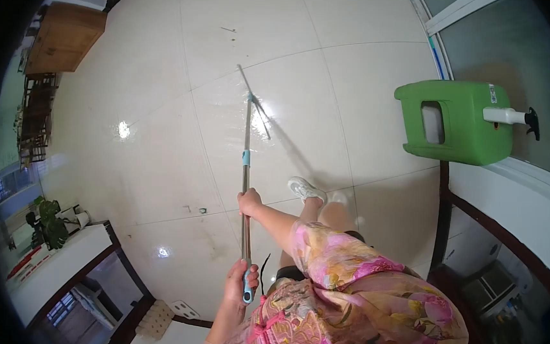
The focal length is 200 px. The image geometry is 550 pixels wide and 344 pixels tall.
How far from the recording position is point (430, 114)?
870mm

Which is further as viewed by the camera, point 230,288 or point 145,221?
point 145,221

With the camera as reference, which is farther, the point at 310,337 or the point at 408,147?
the point at 408,147

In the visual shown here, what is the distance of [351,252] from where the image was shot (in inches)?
8.84

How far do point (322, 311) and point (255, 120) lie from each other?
3.291ft

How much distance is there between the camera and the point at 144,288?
67.63 inches

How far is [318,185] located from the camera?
3.542 ft

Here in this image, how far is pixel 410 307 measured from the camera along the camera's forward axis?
0.089 metres

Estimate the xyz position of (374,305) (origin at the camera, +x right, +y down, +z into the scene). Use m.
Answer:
(0.075, 0.103, 0.112)

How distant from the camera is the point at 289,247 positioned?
0.331m

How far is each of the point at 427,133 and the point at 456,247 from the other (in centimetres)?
112.5

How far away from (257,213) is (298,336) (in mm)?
313

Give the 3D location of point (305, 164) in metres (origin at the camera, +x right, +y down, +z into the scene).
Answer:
(0.168, -0.042, 1.079)

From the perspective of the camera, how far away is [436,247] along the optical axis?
1.037 meters

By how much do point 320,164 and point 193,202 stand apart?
2.888 feet

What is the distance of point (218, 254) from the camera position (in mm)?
1317

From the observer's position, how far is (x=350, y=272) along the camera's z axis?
0.605 feet

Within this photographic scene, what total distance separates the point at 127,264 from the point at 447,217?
316.6 centimetres

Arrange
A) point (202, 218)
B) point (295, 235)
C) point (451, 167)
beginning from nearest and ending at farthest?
point (295, 235) < point (451, 167) < point (202, 218)

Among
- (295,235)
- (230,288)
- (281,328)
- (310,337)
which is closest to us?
(310,337)

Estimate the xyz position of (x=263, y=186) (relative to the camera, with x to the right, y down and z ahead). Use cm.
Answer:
(-6.1, 7.9, 106.8)

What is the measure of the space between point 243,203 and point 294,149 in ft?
2.115

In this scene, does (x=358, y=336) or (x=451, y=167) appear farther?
(x=451, y=167)
